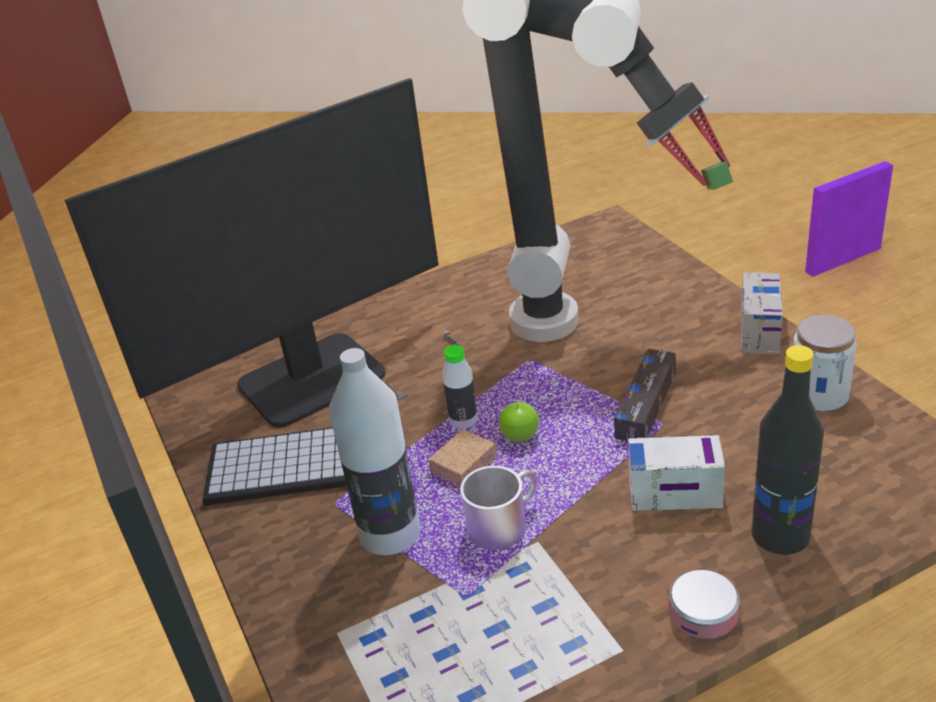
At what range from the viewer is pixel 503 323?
72.56 inches

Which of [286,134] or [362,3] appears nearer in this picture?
[286,134]

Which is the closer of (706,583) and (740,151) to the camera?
(706,583)

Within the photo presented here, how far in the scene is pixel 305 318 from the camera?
5.562 feet

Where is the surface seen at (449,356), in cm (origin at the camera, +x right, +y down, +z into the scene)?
(-2.8, 0.9, 154.6)

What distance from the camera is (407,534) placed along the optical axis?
140.9cm

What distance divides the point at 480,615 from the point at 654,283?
2.654 ft

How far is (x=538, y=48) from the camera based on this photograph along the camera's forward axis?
15.118 ft

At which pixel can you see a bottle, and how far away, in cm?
(459,388), 157.0 cm

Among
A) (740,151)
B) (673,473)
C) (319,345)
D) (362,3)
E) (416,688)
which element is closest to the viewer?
(416,688)

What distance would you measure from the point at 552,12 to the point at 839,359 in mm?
654

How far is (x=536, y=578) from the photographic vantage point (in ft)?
4.454

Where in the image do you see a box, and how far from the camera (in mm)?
(644, 395), 1570 mm

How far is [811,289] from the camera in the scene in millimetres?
3400

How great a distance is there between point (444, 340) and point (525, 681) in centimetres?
72.8

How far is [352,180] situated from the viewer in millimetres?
1629

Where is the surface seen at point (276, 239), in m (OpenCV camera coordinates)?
(-0.298, -0.174, 1.596)

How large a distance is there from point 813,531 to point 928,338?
2006mm

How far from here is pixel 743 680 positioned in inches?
87.95
